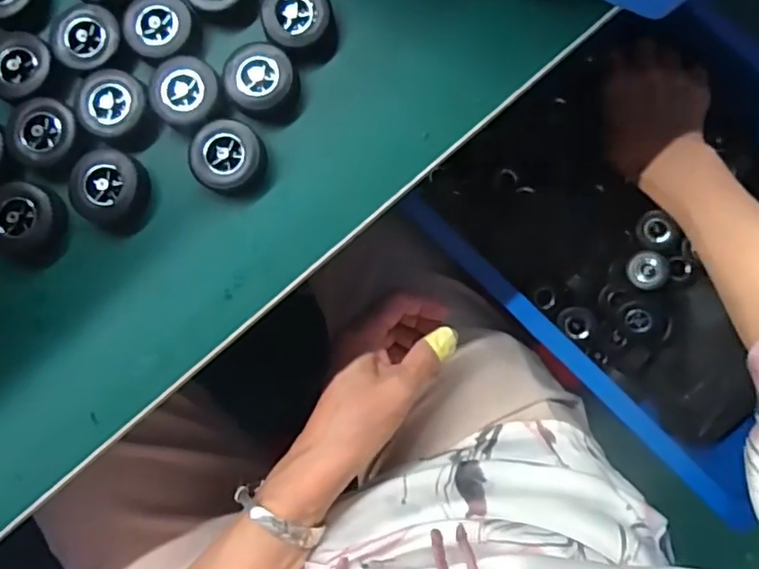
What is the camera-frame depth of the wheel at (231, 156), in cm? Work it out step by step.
Edges: (188, 156), (266, 156)
Real span across the line of sight: about 4.0 cm
Span in pixels = 266 - 188 = 78 px
Focal length: about 580 px
Depth = focal length * real span / span in pixels = 580 * 4.0 / 78 = 29.7 cm
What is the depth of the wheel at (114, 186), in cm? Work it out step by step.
Edges: (113, 149), (113, 233)
Real span across the line of sight: about 4.4 cm
Span in pixels = 233 - 149 = 84 px
Depth = focal length * real span / span in pixels = 580 * 4.4 / 84 = 30.4 cm
